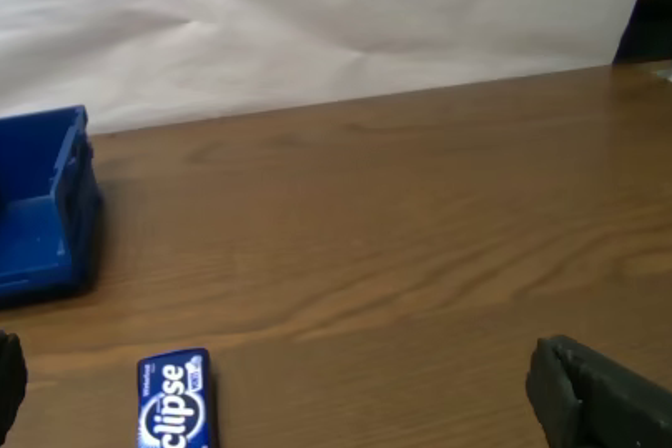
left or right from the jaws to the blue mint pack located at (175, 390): Left.
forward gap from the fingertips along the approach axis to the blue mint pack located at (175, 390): 0.115 metres.
